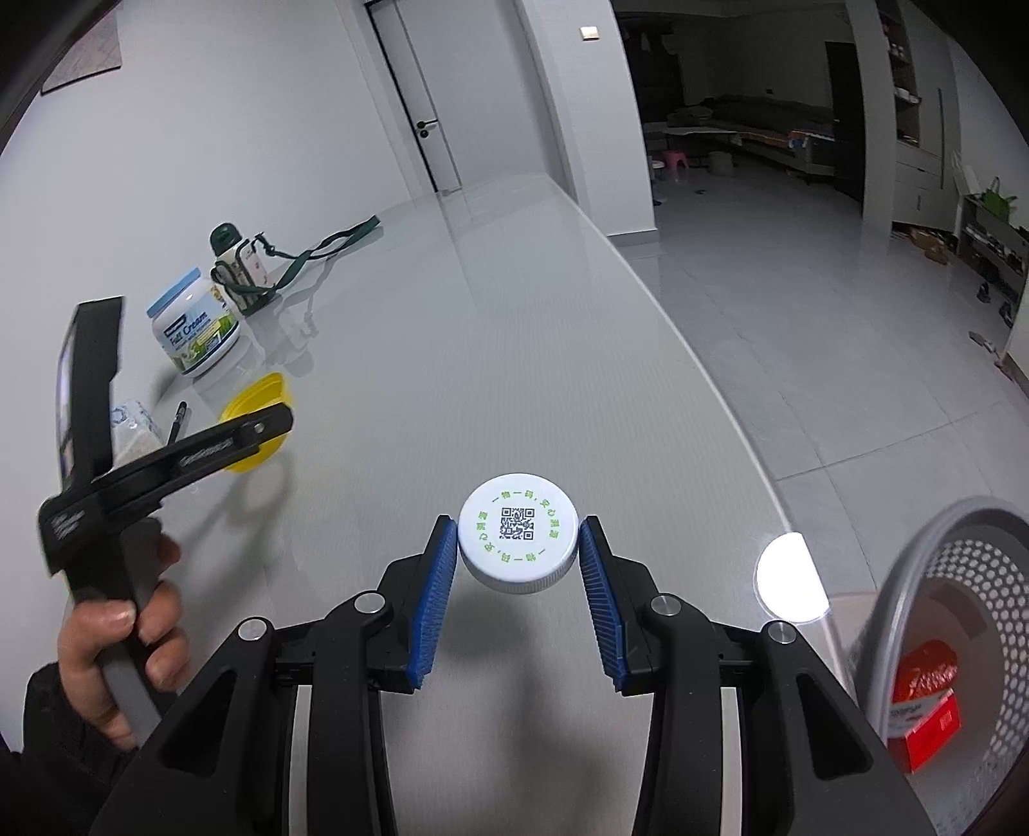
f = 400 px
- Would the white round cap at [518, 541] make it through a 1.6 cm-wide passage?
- No.
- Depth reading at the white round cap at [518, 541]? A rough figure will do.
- 11 cm.
